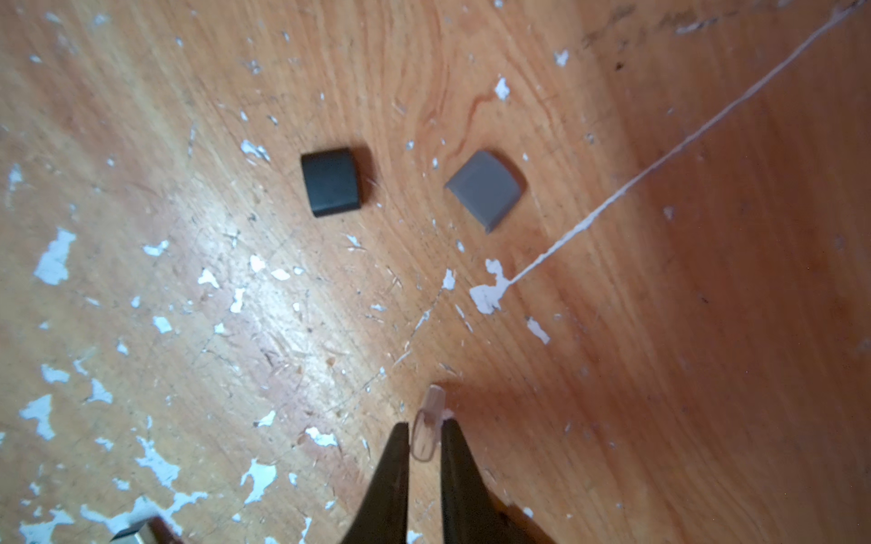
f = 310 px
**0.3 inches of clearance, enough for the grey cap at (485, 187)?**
No.

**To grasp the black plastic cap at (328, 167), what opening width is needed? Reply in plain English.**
0.6 inches wide.

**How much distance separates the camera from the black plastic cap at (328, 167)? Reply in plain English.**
Somewhere near 3.4 inches.

